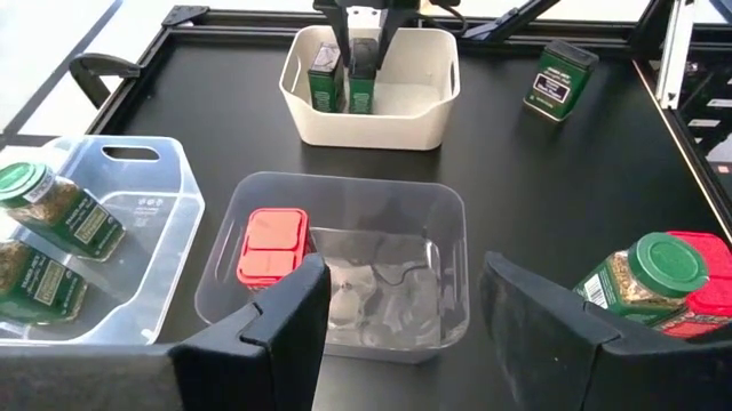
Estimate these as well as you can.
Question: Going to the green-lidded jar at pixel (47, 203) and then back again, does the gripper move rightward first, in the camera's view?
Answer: no

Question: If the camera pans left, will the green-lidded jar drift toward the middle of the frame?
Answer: yes

